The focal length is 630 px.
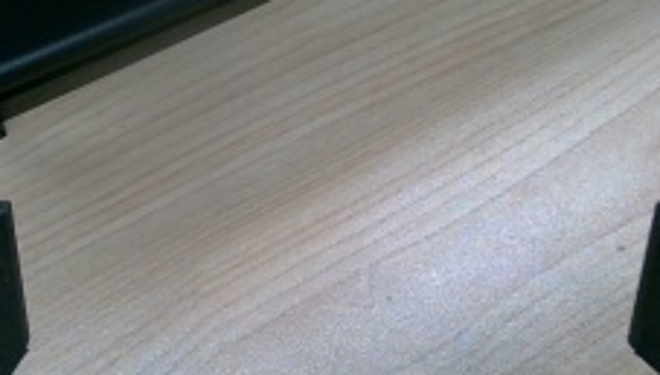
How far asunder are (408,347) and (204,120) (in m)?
0.087

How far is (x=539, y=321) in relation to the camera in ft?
0.434

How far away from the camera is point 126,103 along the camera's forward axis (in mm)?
187

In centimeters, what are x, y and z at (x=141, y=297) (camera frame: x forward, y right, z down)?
(14.2, -4.4, 2.6)

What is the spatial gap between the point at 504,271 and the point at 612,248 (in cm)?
2.3

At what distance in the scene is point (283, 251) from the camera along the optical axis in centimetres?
14.8

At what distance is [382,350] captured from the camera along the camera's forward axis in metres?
0.130

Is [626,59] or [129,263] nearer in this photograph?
[129,263]

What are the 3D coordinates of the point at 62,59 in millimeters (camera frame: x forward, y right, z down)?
(192, -85, -41)

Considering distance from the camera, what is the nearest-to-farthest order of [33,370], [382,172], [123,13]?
1. [33,370]
2. [382,172]
3. [123,13]

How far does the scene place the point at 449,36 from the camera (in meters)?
0.193

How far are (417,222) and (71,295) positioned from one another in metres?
0.083

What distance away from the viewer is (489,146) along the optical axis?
16.4 centimetres

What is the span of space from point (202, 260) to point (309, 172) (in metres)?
0.036

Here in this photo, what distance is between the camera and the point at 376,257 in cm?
14.5

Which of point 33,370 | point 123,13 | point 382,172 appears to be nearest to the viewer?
point 33,370

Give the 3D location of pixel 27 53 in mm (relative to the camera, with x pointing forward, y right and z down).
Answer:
(190, -96, -42)

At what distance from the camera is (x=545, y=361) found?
0.127 metres

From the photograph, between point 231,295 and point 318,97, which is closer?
point 231,295

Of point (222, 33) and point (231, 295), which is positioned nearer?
point (231, 295)

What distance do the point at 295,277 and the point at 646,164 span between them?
8.7 centimetres

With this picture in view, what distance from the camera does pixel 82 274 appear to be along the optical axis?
0.147 metres

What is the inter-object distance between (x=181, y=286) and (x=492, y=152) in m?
0.083
